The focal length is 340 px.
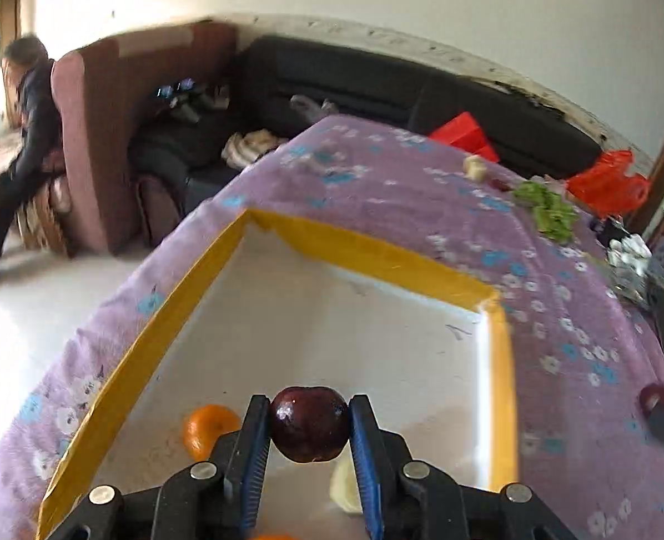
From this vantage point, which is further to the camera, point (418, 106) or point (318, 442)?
point (418, 106)

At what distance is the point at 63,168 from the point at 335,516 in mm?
1494

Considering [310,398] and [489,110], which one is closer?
[310,398]

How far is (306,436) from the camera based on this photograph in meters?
0.100

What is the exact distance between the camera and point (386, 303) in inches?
11.22

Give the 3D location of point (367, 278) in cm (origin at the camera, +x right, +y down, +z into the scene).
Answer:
(3.0, 0.7, 29.5)

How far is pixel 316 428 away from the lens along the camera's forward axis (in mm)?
101

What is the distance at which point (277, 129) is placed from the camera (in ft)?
4.376

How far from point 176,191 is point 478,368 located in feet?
3.895

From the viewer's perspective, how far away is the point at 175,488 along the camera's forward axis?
0.058 m

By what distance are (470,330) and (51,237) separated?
5.388ft

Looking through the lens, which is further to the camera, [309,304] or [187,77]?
[187,77]

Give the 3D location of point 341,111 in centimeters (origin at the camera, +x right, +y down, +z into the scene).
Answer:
(5.0, -69.3, 137.7)

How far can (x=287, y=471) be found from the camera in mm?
169

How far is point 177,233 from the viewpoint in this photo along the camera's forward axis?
304 millimetres

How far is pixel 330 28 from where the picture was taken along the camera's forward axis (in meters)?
1.377

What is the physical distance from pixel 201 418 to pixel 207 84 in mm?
1601
